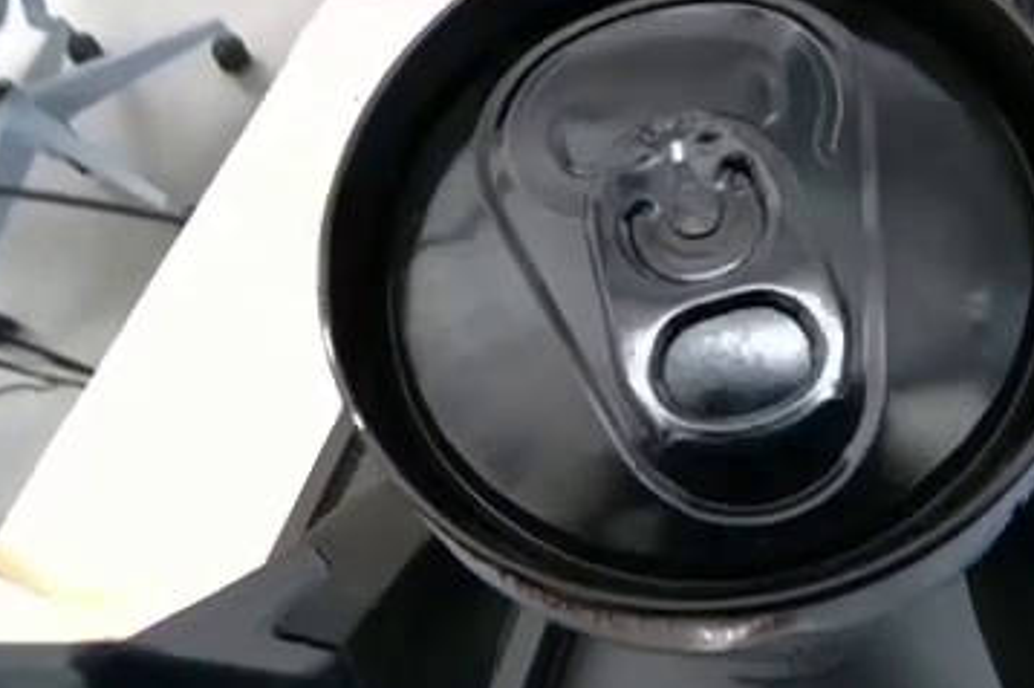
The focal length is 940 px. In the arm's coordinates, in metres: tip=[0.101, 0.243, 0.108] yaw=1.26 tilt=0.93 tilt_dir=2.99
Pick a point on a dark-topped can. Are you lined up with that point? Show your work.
Dark-topped can: at (709, 255)
Where the gripper would land if it went straight down: (731, 471)
Offset right in the picture ~ 0.005 m (measured in the arm's xy plane; from this camera angle, the point appears left of the landing spot)
Offset up in the picture ~ -0.004 m
Picture right, in the arm's axes = (cos(yaw), sin(yaw)) = (cos(1.26), sin(1.26)) = (0.306, 0.952)
Picture up, in the arm's axes = (-sin(yaw), cos(yaw)) = (-0.952, 0.306)
Move = offset right * picture right + offset up * picture up = 0.005 * (0.306, 0.952) + (-0.004) * (-0.952, 0.306) = (0.005, 0.004) m
New position = tip + move = (0.101, 0.243) + (0.005, 0.004) = (0.106, 0.247) m
Distance to move = sqrt(0.005**2 + 0.004**2) = 0.006 m
Lined up (within 0.02 m)? 0.006 < 0.02, so yes
